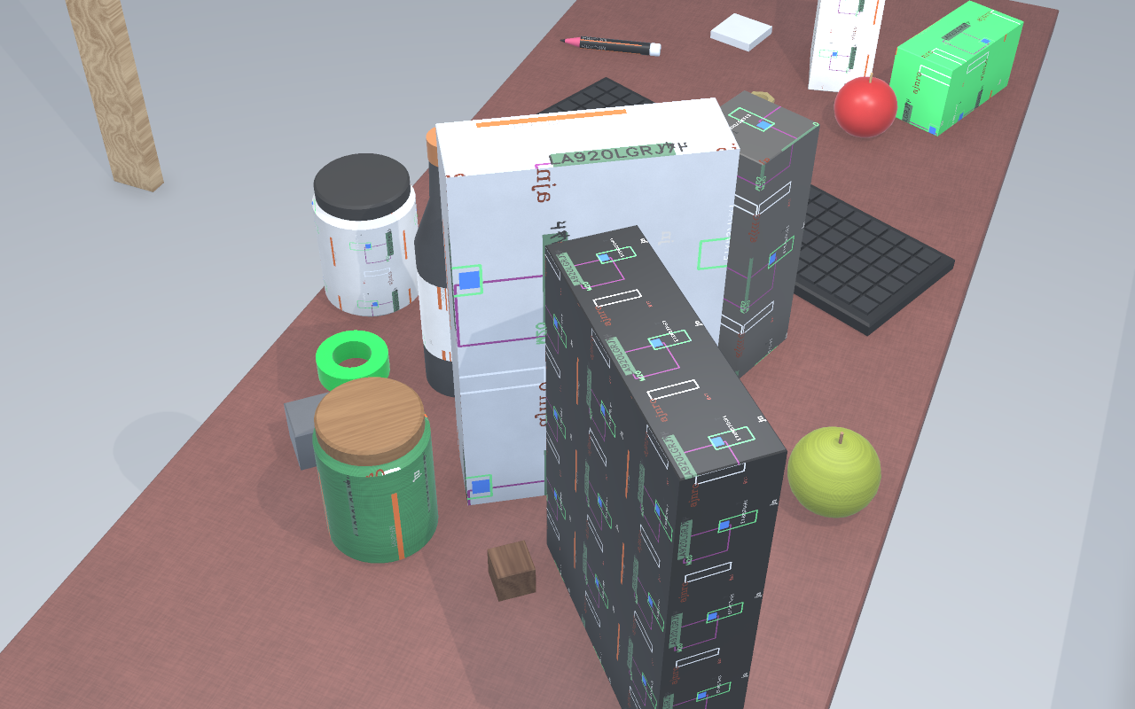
nearer the camera, the tile at pixel 741,32 or the cube at pixel 512,571 ... cube
the spot at pixel 865,59 depth value (centimetres) ... 140
distance from camera to the box at pixel 954,66 (centimetres) ... 132
more distant of the spot at pixel 657,180 / the spot at pixel 1061,542 ... spot at pixel 1061,542
the spot at pixel 459,190 compared to the spot at pixel 831,84, nearer ... spot at pixel 459,190
the spot at pixel 730,42 distance from viewpoint (centimetres) ... 150
the spot at pixel 971,56 distance to camera (centimetres) ... 134
